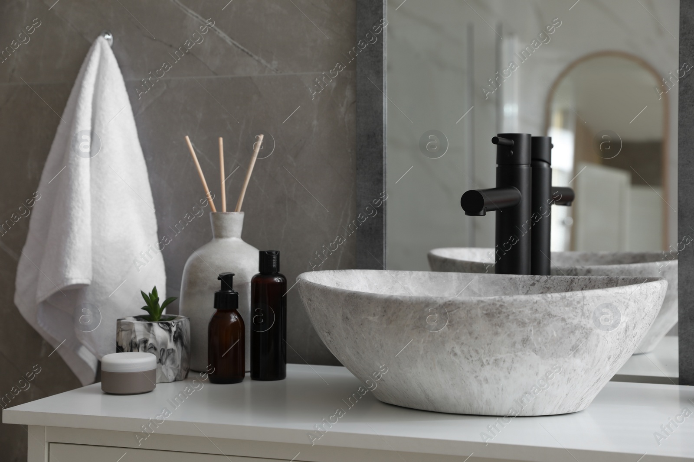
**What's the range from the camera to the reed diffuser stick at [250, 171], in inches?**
I'd say 50.6in.

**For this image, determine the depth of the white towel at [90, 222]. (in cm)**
Roughly 131.9cm from the viewpoint.

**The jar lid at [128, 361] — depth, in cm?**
The depth is 111.3cm.

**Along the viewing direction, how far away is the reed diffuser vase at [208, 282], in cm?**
That's 123.3cm.

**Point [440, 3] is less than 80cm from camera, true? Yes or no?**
no

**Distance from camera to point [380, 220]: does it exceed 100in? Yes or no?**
no

